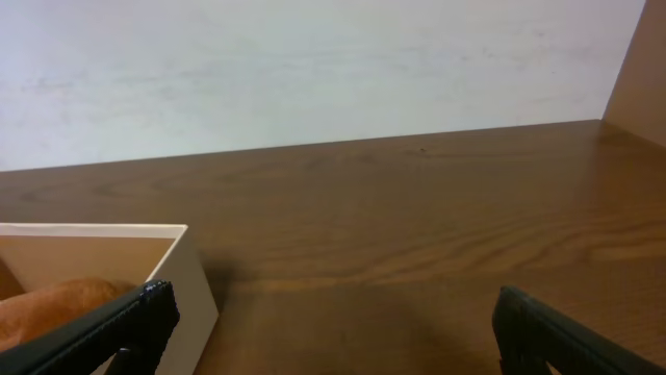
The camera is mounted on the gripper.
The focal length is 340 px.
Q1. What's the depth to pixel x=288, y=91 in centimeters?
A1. 56.4 centimetres.

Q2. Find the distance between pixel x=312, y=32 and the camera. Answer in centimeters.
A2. 52.2 centimetres.

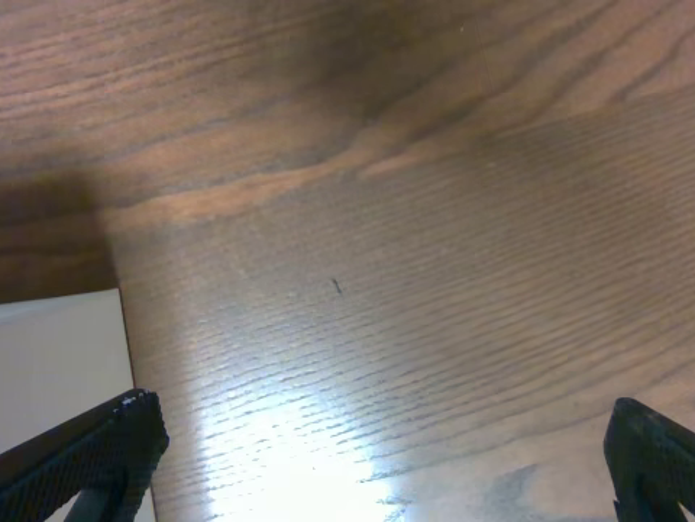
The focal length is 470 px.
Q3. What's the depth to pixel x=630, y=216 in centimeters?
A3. 25.0 centimetres.

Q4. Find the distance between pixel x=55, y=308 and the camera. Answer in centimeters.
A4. 20.1 centimetres.

